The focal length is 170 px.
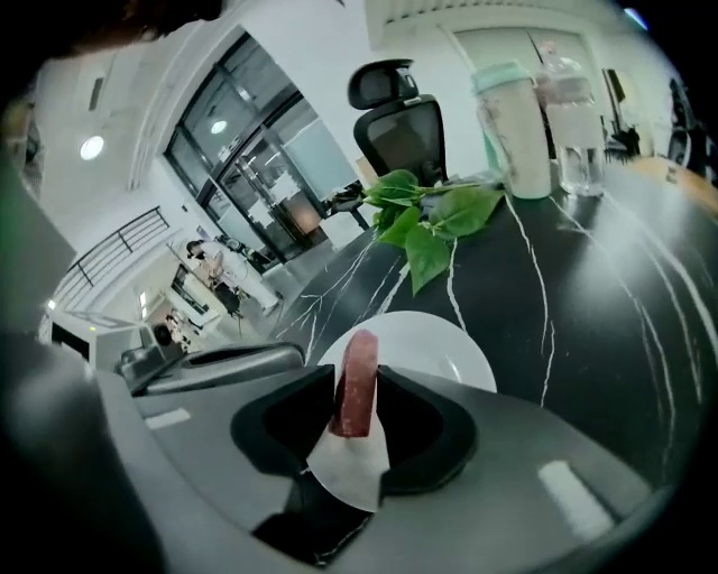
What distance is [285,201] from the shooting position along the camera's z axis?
10.110 feet

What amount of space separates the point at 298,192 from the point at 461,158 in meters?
2.759

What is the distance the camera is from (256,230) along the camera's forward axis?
3.539 meters

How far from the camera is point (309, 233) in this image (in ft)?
11.526

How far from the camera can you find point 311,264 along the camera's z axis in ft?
9.421

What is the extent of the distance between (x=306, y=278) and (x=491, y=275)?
251.8 centimetres

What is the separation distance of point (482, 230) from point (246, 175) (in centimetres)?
409.3

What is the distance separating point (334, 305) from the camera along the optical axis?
257mm

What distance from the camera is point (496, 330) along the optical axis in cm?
10.7

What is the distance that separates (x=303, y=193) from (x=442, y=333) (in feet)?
11.488

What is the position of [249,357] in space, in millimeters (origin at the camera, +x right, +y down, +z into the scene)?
(-70, 49, 97)

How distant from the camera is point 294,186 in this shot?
288.2 centimetres

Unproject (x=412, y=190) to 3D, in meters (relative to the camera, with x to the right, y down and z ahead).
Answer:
(0.120, -0.198, 0.323)

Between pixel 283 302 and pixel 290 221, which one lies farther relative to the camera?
pixel 290 221

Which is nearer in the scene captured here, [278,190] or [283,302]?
[283,302]

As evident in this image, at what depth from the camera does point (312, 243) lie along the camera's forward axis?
143.88 inches

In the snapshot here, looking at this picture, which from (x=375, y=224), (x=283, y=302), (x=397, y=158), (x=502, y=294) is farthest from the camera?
(x=283, y=302)

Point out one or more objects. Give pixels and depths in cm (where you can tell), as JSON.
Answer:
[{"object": "clear bottle", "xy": [572, 107]}, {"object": "office chair", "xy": [404, 125]}, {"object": "white plate", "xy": [438, 342], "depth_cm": 12.1}, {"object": "pale cup", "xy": [513, 113]}]
